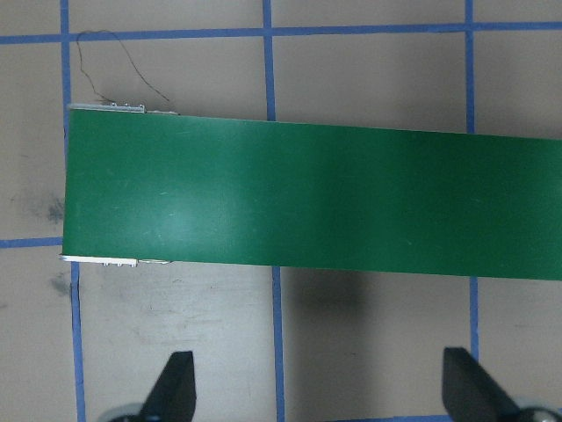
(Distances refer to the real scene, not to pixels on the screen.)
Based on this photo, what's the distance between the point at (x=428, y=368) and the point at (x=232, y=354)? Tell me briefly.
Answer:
About 9.6 inches, straight-line.
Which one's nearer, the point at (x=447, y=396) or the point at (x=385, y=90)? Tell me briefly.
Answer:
The point at (x=447, y=396), it seems.
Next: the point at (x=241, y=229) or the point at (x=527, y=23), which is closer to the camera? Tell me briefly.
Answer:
The point at (x=241, y=229).
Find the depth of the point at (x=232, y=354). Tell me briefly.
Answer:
I'd estimate 19.5 inches.
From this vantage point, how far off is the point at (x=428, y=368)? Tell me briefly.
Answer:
Depth: 19.8 inches.
